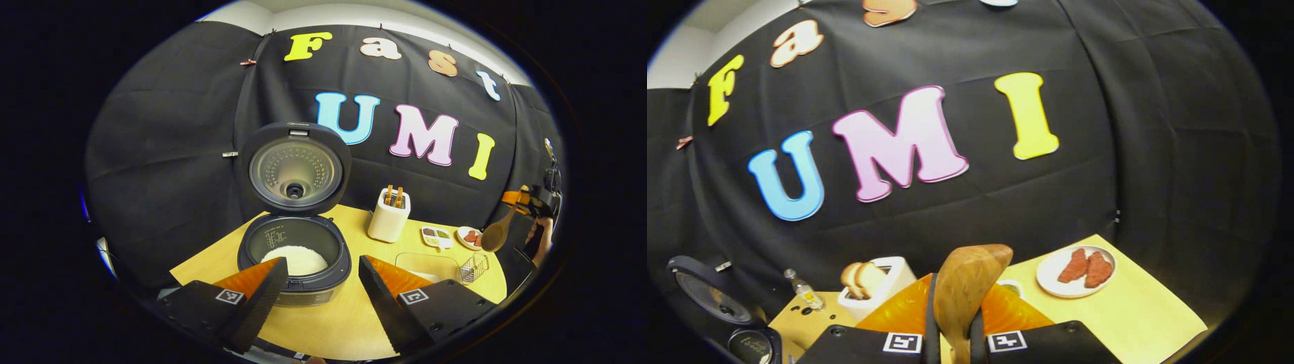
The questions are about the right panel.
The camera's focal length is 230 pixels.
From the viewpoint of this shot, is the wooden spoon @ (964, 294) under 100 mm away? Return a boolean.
true
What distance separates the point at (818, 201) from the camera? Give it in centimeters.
In camera coordinates, the point at (818, 201) has a depth of 58.5 cm.
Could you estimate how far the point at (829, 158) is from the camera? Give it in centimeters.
From the lens, the point at (829, 158) is about 57.1 cm away.
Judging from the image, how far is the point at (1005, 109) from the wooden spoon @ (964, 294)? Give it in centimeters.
From the point at (1005, 109) to the wooden spoon @ (964, 294) it is 67.4 cm.
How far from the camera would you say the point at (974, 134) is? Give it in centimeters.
Measured from the camera, the point at (974, 134) is 65.4 cm away.
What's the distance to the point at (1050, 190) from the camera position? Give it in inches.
From the viewpoint of this photo, the point at (1050, 190) is 29.5 in away.
